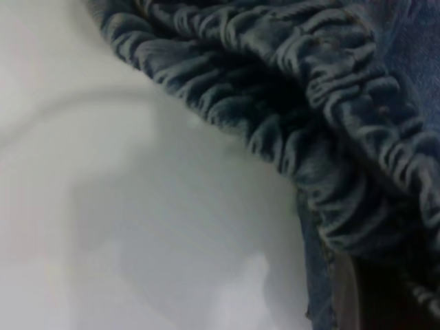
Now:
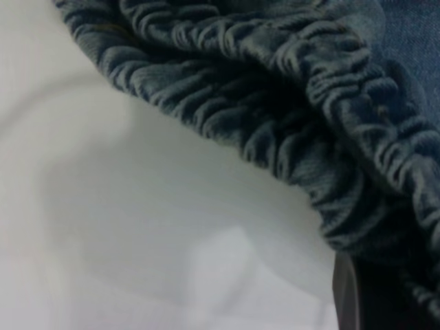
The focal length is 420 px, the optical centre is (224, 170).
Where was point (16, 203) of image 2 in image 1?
[33, 234]
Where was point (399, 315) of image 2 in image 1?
on the gripper
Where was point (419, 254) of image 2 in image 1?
on the gripper
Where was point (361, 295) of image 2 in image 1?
on the gripper
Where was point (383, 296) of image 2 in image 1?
on the gripper
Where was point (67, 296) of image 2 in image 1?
out of view
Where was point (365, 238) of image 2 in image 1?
on the gripper
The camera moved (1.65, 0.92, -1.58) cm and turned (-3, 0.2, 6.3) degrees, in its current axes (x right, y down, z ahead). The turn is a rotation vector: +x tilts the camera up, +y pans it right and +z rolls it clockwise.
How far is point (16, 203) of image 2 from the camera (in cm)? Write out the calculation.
Same point in image 1: (33, 234)
Lens distortion: small
With the camera's turn undone = (33, 234) rotated by (3, -0.2, -6.3) degrees = (40, 232)
Shift in y = 232 − 203 = 29 px
Pixels from centre = 232 − 170 = 62 px
Depth = (focal length × move down − pixels from centre × move ahead) / shift = (420 × 0.92 − 62 × (-1.58)) / 29 = (386.4 − (-97.96)) / 29 = 484.36 / 29 = 16.7 cm
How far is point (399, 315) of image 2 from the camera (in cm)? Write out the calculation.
Same point in image 1: it moves with the camera, so can't triangulate
Depth by eye ≈ 8.3 cm
